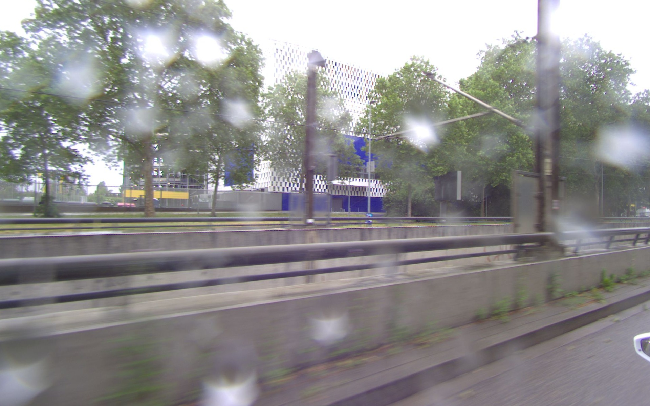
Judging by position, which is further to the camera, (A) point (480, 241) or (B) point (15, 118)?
(B) point (15, 118)

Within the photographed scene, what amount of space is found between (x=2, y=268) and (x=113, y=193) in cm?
3949

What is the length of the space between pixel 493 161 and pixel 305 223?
104 ft

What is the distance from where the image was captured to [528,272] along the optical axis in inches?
188

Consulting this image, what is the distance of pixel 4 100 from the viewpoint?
23.7 m

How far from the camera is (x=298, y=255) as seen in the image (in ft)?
37.6

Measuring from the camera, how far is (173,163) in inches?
1644

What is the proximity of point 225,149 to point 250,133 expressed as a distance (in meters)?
5.26

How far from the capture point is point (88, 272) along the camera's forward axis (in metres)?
8.31

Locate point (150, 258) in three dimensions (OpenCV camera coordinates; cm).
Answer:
(-480, 138, 903)

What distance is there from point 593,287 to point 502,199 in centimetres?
5971

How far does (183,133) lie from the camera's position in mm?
31385

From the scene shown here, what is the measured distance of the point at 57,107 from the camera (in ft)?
70.2

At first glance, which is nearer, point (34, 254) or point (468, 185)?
point (34, 254)

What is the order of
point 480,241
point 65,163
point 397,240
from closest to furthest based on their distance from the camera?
point 397,240, point 480,241, point 65,163

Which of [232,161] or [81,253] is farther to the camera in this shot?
[232,161]

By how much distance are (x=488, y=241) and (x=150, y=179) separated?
2636 centimetres

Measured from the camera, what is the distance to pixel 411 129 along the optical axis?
7611 millimetres

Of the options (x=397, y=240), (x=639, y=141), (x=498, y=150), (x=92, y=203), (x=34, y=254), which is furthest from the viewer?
(x=639, y=141)

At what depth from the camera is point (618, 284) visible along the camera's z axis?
5.91m

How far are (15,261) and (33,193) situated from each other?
3977 centimetres

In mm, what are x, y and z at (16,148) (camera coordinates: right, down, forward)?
(-27069, -4768, 29022)

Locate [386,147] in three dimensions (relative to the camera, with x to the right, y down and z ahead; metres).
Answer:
(5.55, -5.22, 31.14)
